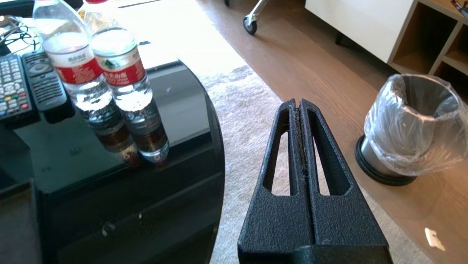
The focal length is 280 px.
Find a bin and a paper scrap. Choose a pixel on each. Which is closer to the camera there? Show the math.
Bin: at (418, 130), depth ≈ 74.7 cm
Paper scrap: at (434, 239), depth ≈ 83.4 cm
Comparison: 74.7 < 83.4
Closer: bin
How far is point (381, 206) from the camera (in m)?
0.891
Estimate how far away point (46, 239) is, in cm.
34.2
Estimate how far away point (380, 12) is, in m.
1.179
